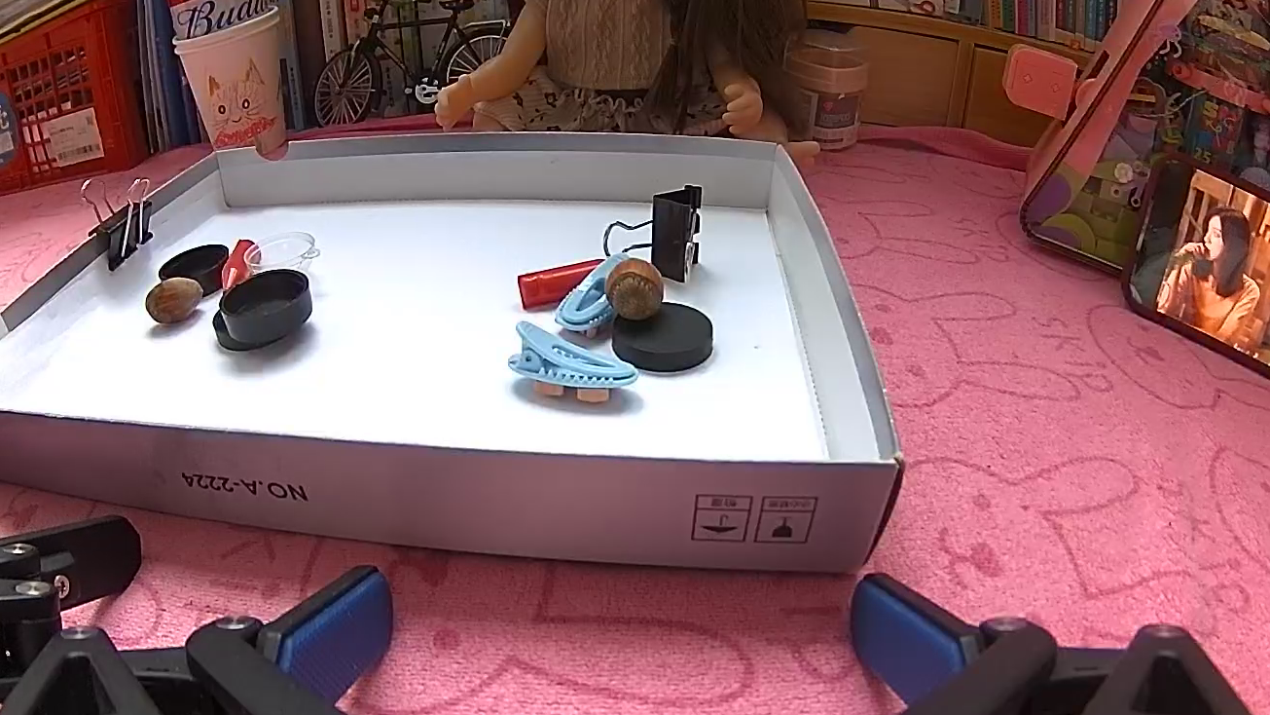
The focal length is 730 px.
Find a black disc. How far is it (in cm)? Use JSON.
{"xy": [671, 342], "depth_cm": 23.0}
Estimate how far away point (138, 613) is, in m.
0.15
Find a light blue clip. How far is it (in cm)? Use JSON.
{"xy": [558, 363], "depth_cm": 21.2}
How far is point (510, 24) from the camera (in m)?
0.45
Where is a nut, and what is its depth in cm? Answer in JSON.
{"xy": [174, 297], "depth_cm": 24.2}
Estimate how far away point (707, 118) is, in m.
0.38
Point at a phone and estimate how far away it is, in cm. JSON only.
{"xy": [1217, 244], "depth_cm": 24.6}
